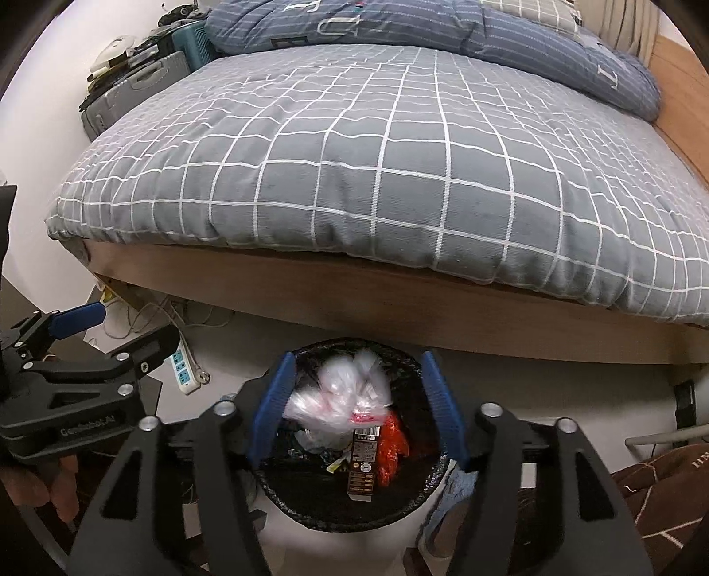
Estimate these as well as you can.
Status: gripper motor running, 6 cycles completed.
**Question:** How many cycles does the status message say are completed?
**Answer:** 6 cycles

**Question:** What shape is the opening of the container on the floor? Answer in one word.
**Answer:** Round

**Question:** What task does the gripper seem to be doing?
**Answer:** It seems to be putting rubbish into a trash bin.

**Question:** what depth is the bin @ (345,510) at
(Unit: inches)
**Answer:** 12in.

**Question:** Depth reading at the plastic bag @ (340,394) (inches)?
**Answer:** 15in.

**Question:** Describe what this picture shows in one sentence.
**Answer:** A black gripper with blue pads is held over a black-lined bin containing plastic and a small box, on a pale floor beside a bed with a grey checked cover.

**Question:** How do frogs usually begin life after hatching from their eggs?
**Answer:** Most frogs begin life as tadpoles that live in water.

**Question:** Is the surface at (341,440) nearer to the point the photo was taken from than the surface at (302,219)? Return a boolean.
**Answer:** False

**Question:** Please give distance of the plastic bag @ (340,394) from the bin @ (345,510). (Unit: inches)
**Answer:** 7in.

